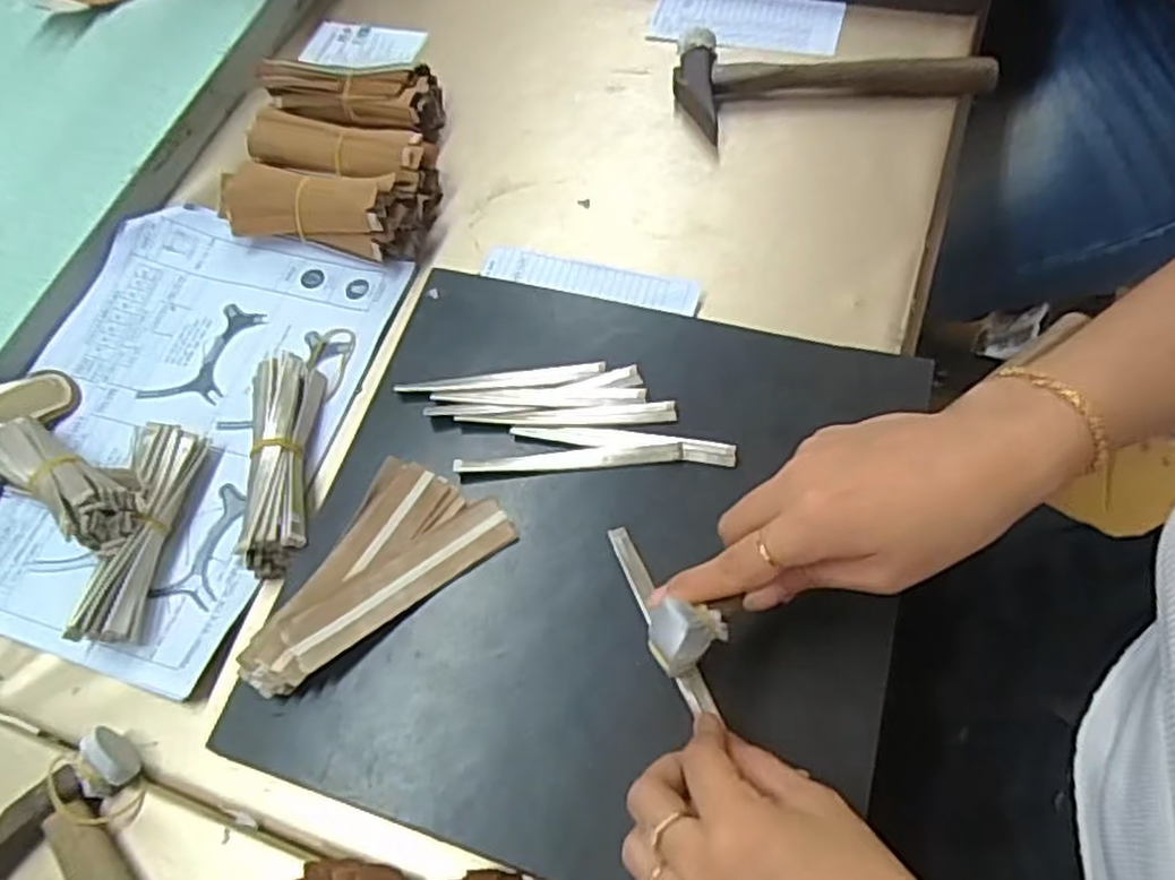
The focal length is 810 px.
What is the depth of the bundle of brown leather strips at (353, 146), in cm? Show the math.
Edge pixels: (248, 130), (434, 164)
True span: about 13.2 cm
Span in pixels = sqrt((434 - 248)^2 + (164 - 130)^2) = 189 px
Distance from the camera = focal length * true span / span in pixels = 810 * 13.2 / 189 = 56.6 cm
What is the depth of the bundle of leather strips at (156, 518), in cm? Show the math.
Edge pixels: (178, 426), (100, 640)
True span: about 12.9 cm
Span in pixels = sqrt((178 - 100)^2 + (640 - 426)^2) = 228 px
Distance from the camera = focal length * true span / span in pixels = 810 * 12.9 / 228 = 45.8 cm
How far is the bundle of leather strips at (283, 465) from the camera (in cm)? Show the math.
Edge pixels: (292, 352), (269, 579)
True span: about 13.2 cm
Span in pixels = sqrt((292 - 269)^2 + (579 - 352)^2) = 228 px
Distance from the camera = focal length * true span / span in pixels = 810 * 13.2 / 228 = 46.9 cm
